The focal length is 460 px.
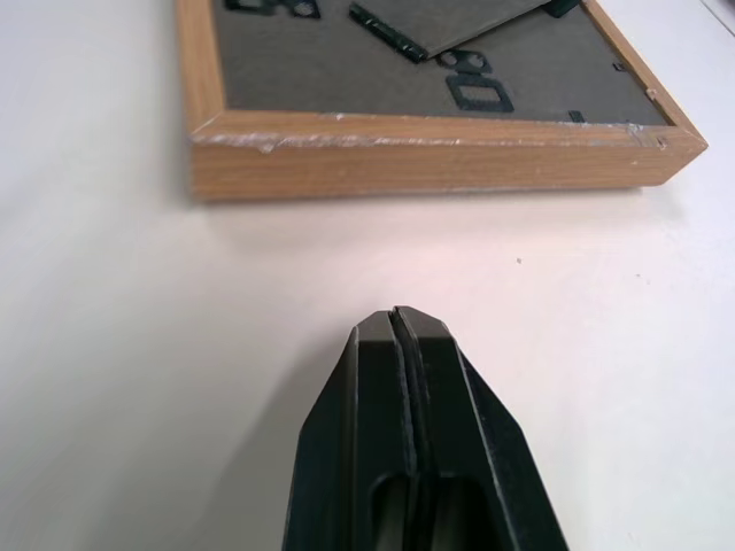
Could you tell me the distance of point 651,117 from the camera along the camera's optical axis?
0.549 feet

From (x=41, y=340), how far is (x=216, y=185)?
51 mm

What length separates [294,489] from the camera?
0.06 metres

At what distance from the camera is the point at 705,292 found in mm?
162

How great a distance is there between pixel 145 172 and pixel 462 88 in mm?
98

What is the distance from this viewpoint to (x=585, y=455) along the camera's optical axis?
11.6cm

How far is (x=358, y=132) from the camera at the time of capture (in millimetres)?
112

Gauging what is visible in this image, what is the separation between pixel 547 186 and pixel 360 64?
7.6cm

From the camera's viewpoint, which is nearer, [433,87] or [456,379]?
[456,379]

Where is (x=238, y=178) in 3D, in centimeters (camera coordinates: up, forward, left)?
(2.4, 11.1, 3.0)

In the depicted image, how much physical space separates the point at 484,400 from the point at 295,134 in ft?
0.24

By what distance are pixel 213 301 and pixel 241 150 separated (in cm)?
3.6

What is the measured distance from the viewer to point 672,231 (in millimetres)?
176

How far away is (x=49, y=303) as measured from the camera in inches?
3.91

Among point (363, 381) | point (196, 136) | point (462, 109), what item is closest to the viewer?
point (363, 381)

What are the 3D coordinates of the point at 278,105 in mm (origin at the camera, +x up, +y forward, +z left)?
(43, 114, 21)

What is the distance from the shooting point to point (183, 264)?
11.1cm

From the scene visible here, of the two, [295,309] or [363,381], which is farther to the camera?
[295,309]

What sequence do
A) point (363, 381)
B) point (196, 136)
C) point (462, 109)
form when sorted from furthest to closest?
1. point (462, 109)
2. point (196, 136)
3. point (363, 381)

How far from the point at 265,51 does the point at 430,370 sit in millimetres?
101

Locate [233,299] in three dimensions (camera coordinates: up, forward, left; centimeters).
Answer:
(-0.6, 11.0, 3.1)

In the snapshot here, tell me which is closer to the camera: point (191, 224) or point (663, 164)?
point (191, 224)

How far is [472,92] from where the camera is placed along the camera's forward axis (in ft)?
0.47
